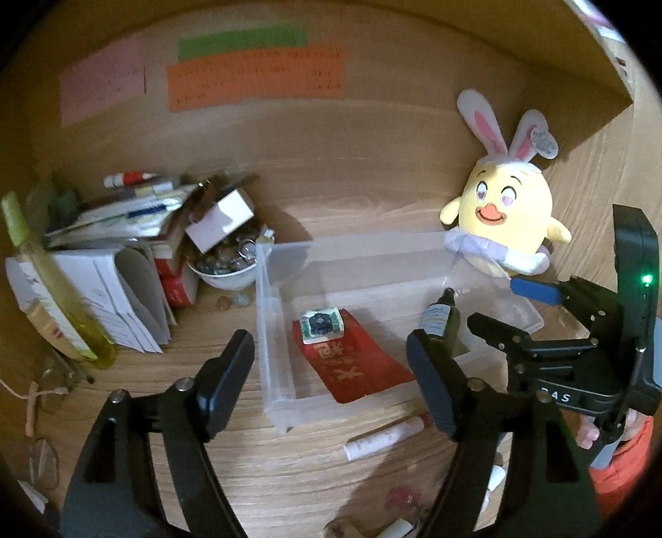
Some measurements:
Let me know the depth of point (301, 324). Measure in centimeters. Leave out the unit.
20.7
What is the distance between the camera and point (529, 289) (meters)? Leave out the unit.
0.181
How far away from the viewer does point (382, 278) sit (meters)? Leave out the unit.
0.311
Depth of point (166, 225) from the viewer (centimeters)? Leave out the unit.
20.0
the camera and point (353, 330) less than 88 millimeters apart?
No.
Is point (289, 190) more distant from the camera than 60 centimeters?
No.
